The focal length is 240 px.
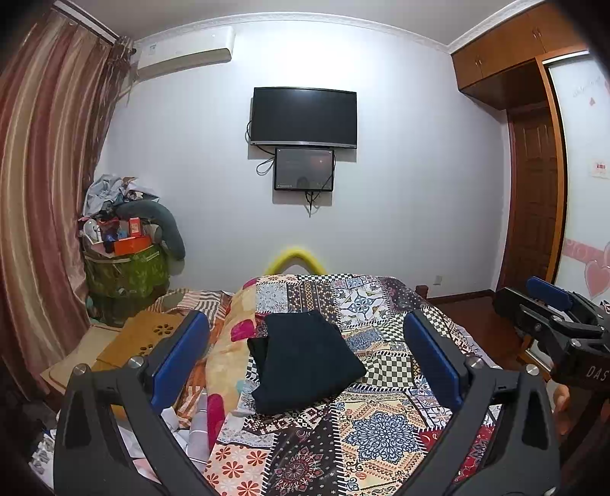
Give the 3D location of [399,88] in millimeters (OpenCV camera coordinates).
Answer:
(754, -1270, 1474)

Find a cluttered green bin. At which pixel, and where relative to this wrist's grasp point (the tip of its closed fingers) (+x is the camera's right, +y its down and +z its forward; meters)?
(126, 267), offset (-1.127, 0.102, 1.014)

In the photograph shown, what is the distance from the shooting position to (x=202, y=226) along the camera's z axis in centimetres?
159.2

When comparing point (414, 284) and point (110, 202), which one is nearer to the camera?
point (110, 202)

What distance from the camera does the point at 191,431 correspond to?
347mm

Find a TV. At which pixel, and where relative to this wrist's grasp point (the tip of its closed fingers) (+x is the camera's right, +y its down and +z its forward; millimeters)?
[304, 116], offset (-14, -907, 1288)

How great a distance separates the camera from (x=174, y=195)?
151.4 centimetres

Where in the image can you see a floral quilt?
[225, 343]

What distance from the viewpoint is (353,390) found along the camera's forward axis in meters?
0.435

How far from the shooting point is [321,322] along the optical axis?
0.668 m

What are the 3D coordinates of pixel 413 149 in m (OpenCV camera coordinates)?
(0.843, -0.757, 1.602)

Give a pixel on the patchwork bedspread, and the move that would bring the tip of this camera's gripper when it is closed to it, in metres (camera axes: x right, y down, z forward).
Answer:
(381, 431), offset (0.131, 0.287, 0.165)

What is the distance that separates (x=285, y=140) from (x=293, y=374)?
1.393m

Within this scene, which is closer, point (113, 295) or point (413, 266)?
point (113, 295)

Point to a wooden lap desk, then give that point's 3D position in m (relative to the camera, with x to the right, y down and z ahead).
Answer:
[145,336], at (-0.567, 0.318, 0.636)

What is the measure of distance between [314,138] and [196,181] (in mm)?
884

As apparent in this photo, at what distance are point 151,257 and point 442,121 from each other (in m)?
2.518

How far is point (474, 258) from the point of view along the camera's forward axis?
6.211ft

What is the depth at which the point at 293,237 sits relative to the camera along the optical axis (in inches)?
66.02

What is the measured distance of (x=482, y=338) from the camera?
1.336 metres

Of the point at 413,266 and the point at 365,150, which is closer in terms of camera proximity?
the point at 365,150

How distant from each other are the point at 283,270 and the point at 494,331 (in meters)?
1.844

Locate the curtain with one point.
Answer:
(42, 191)
